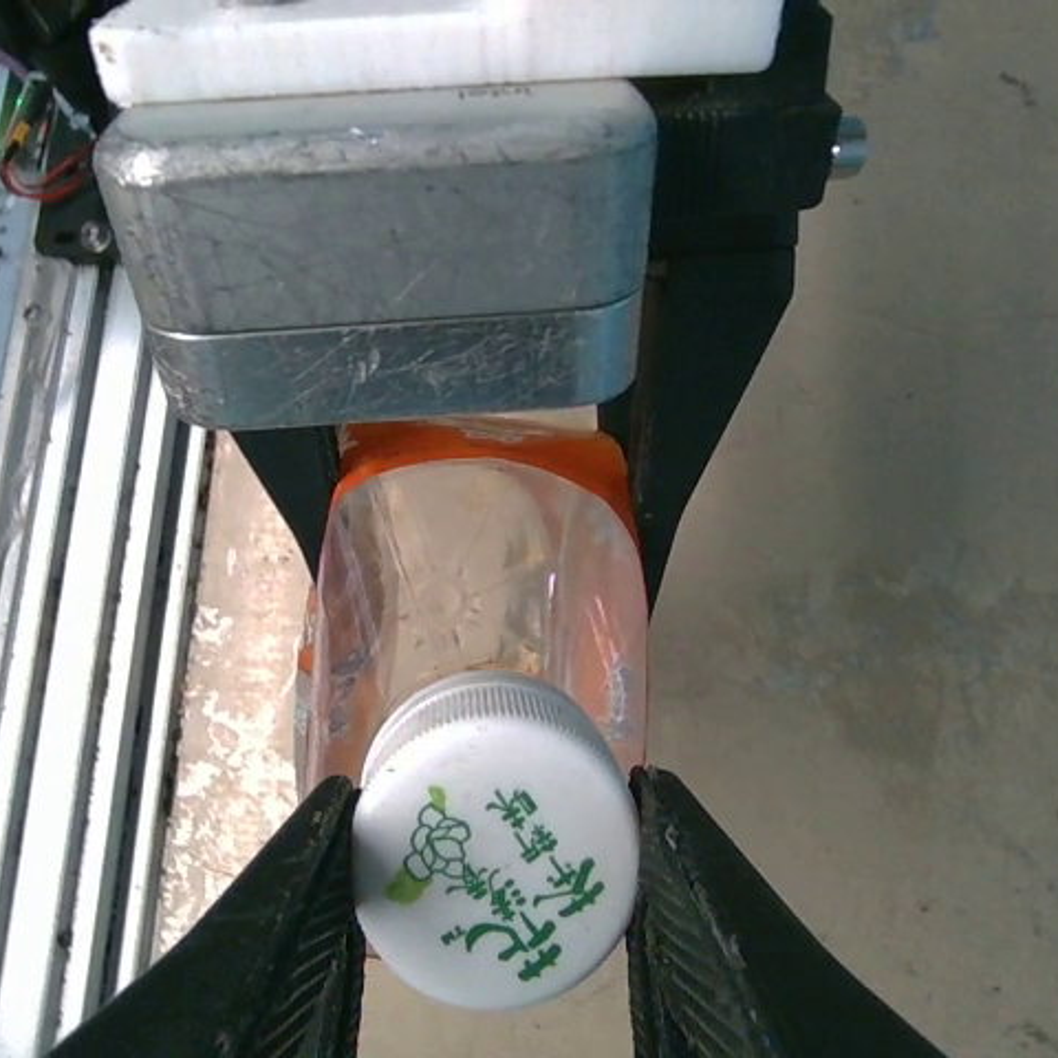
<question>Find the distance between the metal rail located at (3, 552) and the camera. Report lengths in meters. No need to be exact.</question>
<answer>0.40</answer>
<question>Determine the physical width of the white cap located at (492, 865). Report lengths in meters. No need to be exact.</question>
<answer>0.03</answer>
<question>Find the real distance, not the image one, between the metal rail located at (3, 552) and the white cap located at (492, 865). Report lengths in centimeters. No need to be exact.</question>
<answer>39</answer>
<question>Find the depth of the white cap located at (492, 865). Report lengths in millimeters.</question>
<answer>84</answer>
